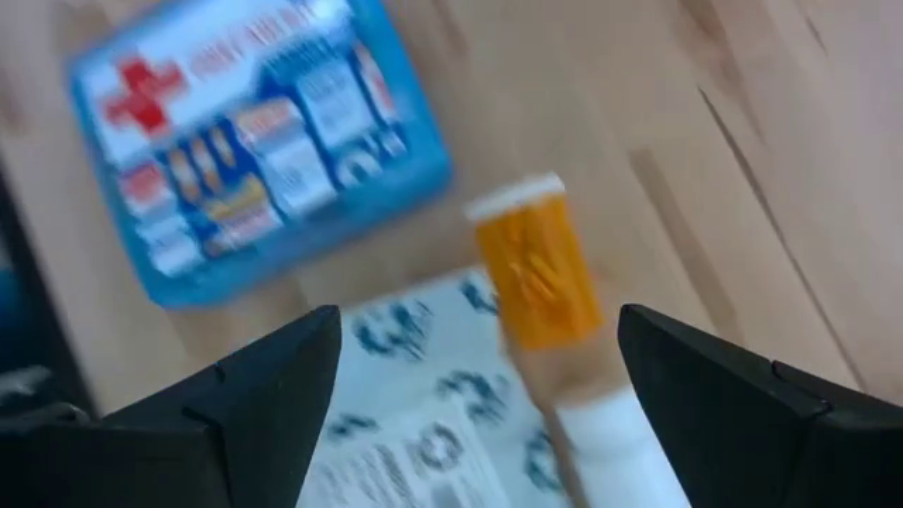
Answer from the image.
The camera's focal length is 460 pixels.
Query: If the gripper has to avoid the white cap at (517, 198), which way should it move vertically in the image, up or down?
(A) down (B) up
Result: (A)
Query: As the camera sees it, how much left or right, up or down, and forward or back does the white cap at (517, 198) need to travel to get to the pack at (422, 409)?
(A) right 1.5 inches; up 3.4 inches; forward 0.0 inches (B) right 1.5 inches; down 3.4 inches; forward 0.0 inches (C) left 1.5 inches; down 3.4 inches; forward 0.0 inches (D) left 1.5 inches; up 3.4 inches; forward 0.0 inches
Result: (C)
